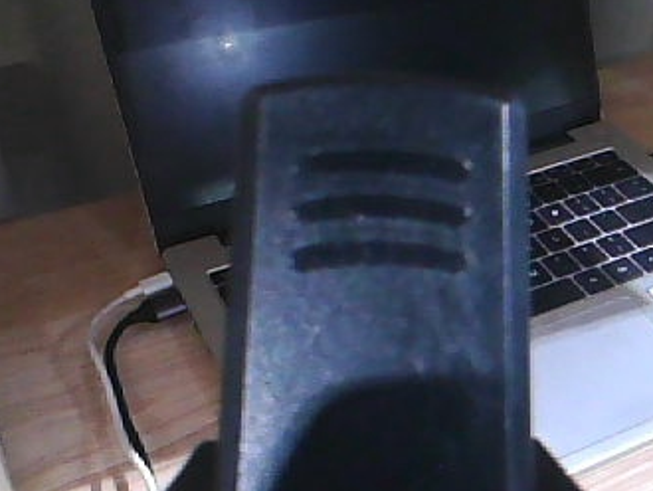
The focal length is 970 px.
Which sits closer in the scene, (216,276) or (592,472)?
(592,472)

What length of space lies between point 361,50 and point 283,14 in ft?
0.167

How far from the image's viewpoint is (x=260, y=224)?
0.098m

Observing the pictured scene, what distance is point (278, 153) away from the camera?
0.099m

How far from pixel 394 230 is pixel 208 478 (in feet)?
0.113

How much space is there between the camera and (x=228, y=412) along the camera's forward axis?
0.096 m

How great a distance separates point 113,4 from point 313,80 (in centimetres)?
43.8

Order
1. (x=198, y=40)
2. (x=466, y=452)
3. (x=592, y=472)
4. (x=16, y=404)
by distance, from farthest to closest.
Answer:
(x=198, y=40) → (x=16, y=404) → (x=592, y=472) → (x=466, y=452)

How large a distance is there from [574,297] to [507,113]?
17.05 inches

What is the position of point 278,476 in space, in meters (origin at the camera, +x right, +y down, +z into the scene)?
(-0.005, 0.022, 0.093)

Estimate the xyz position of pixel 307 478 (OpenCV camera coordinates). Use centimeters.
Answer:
(-0.2, 2.2, 9.3)

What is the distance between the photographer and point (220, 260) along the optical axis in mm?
542

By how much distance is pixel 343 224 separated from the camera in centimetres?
9.7

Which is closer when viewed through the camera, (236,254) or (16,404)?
(236,254)

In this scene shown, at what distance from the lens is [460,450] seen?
0.309 feet

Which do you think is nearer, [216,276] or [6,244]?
[216,276]

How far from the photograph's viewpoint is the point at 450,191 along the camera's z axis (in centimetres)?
9.8

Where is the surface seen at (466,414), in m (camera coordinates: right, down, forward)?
(0.014, 0.017, 0.095)

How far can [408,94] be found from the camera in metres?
0.100

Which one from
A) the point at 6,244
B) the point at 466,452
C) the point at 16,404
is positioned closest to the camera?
the point at 466,452

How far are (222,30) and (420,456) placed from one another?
0.467 meters

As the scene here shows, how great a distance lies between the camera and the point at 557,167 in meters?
0.609

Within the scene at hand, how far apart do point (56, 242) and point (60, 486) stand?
0.180 meters
